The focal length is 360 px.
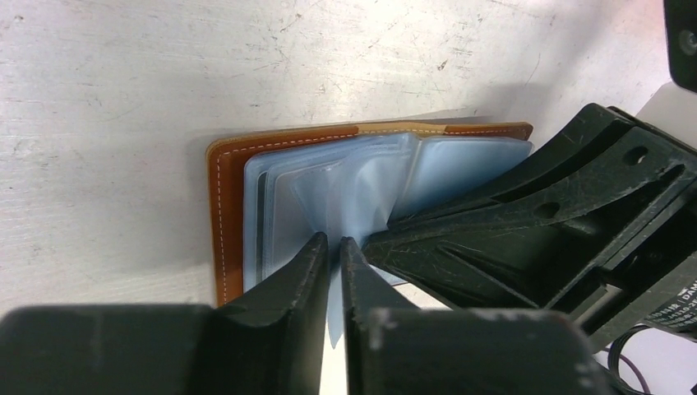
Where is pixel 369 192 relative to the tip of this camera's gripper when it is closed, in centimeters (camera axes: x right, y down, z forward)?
(1.5, -2.1, 0.4)

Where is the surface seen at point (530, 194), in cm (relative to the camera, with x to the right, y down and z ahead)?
(7.5, -0.3, 14.4)

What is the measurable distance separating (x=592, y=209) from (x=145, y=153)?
5.85 inches

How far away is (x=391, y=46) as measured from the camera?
128 millimetres

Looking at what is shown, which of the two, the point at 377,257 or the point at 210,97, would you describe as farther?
the point at 377,257

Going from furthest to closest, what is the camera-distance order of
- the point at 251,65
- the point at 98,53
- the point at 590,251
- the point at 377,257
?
1. the point at 377,257
2. the point at 590,251
3. the point at 251,65
4. the point at 98,53

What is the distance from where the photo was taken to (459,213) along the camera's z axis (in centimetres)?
15.6

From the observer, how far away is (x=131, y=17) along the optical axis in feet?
0.281

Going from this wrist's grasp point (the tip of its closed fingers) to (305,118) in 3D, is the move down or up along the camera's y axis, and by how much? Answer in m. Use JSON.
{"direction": "up", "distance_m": 0.047}

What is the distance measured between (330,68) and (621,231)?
0.386ft

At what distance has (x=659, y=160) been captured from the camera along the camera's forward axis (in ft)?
0.376

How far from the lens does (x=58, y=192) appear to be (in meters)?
0.099

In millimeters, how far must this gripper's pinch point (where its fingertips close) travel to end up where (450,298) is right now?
60

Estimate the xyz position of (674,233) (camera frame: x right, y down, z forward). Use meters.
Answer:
(0.118, 0.011, 0.127)

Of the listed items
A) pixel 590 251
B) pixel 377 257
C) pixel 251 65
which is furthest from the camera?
pixel 377 257

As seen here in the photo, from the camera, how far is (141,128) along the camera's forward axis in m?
0.101

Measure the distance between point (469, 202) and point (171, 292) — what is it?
5.19 inches

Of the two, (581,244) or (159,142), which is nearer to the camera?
(159,142)

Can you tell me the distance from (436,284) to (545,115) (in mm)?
126

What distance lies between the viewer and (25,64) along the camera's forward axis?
0.081 metres

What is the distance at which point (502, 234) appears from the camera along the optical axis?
0.481 ft

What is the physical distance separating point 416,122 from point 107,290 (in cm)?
13.7

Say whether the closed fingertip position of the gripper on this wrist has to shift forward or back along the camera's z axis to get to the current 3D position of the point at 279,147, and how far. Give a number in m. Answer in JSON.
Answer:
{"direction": "back", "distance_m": 0.023}

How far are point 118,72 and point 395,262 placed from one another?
124 millimetres

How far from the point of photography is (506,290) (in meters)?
0.151

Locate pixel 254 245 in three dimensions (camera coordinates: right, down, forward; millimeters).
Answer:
(-37, 17, 141)

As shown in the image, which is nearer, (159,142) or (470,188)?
(159,142)
